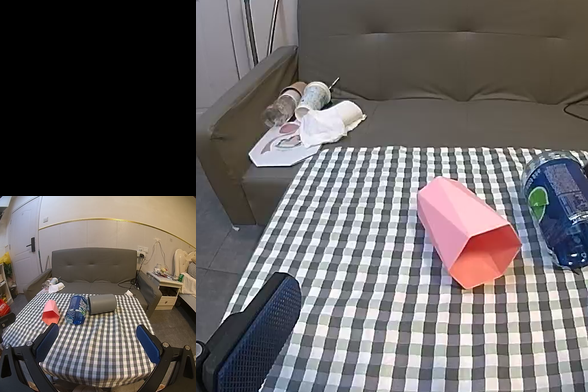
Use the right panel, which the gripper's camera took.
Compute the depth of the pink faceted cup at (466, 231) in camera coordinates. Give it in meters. Its depth is about 0.266 m.
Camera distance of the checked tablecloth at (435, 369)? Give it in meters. About 0.227 m from the camera.
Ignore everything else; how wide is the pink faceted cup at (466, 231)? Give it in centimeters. The pink faceted cup at (466, 231): about 5.7 cm.
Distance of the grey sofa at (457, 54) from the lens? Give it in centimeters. Maybe 110.7 cm.
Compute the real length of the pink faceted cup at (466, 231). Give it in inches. Somewhere around 4.3 in.
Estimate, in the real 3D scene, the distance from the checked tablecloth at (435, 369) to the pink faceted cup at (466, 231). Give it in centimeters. They're about 10.7 cm apart.
